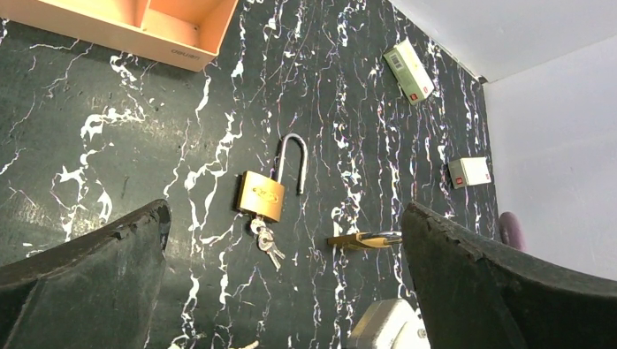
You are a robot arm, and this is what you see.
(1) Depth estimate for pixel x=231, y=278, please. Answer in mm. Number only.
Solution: 404
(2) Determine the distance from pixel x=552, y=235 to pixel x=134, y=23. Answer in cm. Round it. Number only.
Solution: 88
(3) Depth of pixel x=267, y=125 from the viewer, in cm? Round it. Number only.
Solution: 49
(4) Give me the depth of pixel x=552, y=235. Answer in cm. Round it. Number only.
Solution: 84
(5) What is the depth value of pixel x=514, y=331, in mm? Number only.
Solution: 78
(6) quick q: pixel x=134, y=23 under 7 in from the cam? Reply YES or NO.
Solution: NO
